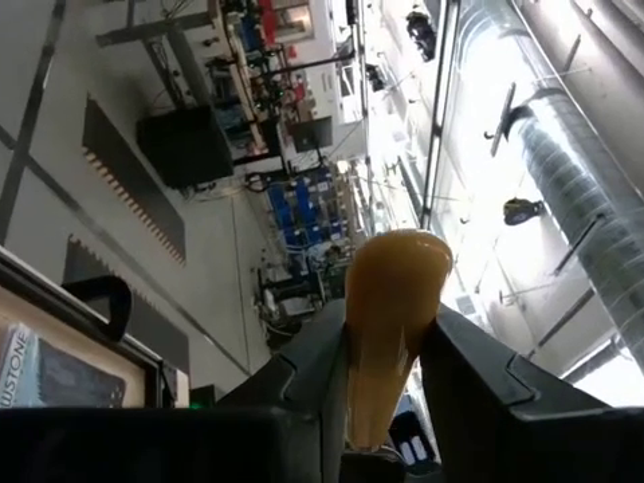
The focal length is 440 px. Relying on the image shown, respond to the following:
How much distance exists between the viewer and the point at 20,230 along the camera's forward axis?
1.919 metres

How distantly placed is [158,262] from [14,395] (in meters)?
2.967

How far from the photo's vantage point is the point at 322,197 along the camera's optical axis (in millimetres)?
5514

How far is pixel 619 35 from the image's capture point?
2.182 m

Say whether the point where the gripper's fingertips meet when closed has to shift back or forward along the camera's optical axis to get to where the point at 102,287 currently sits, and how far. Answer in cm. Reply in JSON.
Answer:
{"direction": "forward", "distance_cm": 54.9}

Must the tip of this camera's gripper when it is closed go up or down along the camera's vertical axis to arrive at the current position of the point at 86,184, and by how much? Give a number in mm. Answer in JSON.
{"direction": "up", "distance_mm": 345}

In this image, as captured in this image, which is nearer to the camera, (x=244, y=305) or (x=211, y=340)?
(x=211, y=340)

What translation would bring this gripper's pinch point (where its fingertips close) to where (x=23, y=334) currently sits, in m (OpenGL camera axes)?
(-0.333, -0.079, -0.367)

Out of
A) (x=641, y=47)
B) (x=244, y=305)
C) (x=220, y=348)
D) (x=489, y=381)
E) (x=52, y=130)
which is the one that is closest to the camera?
(x=489, y=381)

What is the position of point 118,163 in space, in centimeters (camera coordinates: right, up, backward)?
(-138.3, 53.5, -304.4)

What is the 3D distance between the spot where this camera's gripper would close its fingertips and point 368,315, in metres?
0.019

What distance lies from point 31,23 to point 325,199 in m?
3.554

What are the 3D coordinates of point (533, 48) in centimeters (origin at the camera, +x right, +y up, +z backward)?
(144.0, 131.3, -287.2)

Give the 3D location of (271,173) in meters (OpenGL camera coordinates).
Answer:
(-0.593, 0.808, -5.251)

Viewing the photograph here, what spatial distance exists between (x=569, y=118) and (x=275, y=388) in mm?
3003

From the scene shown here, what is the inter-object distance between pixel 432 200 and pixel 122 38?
130.63 inches

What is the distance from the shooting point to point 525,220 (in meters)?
3.351

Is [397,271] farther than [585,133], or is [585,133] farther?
[585,133]

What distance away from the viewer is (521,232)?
354.5cm

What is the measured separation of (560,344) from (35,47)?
3.994 m

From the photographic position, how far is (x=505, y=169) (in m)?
3.464

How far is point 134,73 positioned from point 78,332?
3700mm

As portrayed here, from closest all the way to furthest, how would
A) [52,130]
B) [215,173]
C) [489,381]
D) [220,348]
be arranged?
[489,381], [52,130], [215,173], [220,348]

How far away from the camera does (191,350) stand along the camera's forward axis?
345.2 cm

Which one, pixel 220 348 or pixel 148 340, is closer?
pixel 148 340

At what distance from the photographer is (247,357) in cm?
497.3

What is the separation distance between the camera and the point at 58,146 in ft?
7.743
